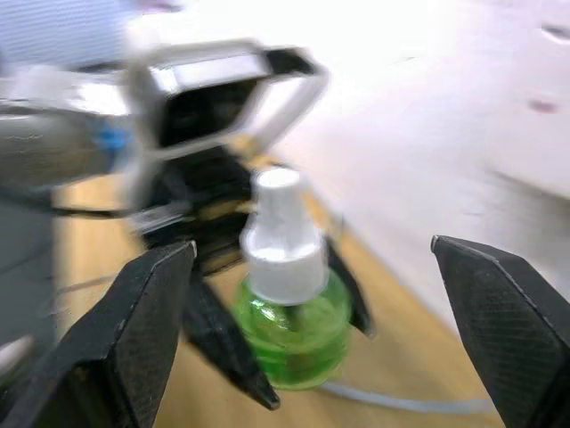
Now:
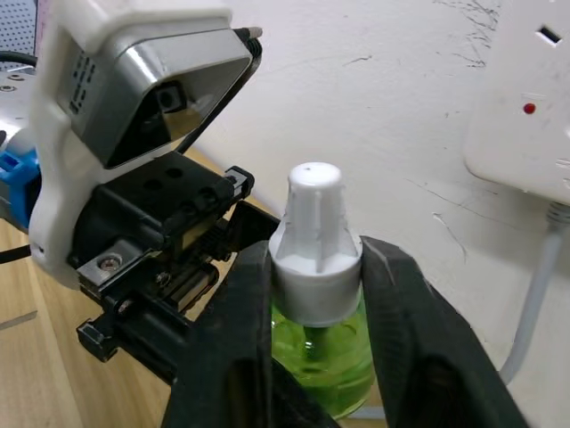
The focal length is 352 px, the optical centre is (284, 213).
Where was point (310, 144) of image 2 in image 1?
[355, 141]
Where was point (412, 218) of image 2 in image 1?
[447, 217]
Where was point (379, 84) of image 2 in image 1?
[417, 83]
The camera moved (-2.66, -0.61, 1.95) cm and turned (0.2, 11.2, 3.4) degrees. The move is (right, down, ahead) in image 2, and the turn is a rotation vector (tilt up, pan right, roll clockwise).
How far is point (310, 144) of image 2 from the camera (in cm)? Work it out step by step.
In image 1: (355, 141)
Lens distortion: small
With the camera's turn undone = (355, 141) rotated by (-0.2, -11.2, -3.4) degrees = (281, 142)
Shift in x = 281 - 310 = -29 px
Pixels from centre = 281 - 284 = -3 px
Depth = (focal length * move right - pixels from centre * move ahead) / shift = (352 * (-2.66) - (-3) * 1.95) / (-29) = (-936.32 - (-5.85)) / (-29) = -930.47 / (-29) = 32.1 cm
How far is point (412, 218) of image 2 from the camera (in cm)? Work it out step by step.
In image 1: (447, 217)
Lens distortion: small
With the camera's turn undone = (447, 217) rotated by (-0.2, -11.2, -3.4) degrees = (369, 211)
Shift in x = 369 - 412 = -43 px
Pixels from centre = 369 - 284 = 85 px
Depth = (focal length * move right - pixels from centre * move ahead) / shift = (352 * (-2.66) - 85 * 1.95) / (-43) = (-936.32 - 165.75) / (-43) = -1102.07 / (-43) = 25.6 cm
